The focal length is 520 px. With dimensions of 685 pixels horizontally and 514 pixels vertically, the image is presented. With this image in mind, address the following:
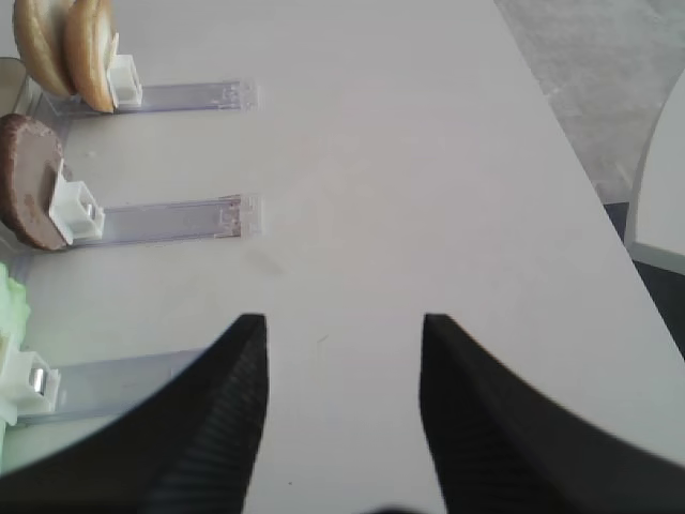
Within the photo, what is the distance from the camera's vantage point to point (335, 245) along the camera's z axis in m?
0.40

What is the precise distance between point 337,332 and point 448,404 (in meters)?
0.26

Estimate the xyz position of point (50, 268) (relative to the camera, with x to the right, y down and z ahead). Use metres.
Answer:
(-0.209, 0.020, 0.373)

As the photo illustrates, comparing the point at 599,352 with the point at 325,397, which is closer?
the point at 325,397

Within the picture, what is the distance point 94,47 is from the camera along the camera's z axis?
1.323ft

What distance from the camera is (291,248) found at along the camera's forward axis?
0.39 m

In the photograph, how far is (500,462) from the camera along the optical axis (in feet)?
0.23

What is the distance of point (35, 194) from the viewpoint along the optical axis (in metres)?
0.33

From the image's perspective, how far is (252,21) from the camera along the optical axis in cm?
57.5

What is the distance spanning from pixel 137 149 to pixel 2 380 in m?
0.23

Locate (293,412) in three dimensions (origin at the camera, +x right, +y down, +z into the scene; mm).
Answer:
(-31, 105, 318)

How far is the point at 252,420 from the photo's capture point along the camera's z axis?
0.10m

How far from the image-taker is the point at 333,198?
16.70 inches

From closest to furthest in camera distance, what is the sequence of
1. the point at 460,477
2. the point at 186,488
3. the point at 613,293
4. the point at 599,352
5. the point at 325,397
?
the point at 186,488
the point at 460,477
the point at 325,397
the point at 599,352
the point at 613,293

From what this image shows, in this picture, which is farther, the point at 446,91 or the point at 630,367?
the point at 446,91

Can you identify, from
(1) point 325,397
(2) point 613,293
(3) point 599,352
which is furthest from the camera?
(2) point 613,293

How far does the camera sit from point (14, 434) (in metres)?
0.30

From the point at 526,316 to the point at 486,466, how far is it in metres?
0.31

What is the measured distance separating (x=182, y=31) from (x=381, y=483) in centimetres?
48.3

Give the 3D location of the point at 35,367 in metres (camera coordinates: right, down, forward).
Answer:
(-0.179, 0.074, 0.304)

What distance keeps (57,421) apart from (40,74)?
257mm

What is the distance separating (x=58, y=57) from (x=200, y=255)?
0.622 feet
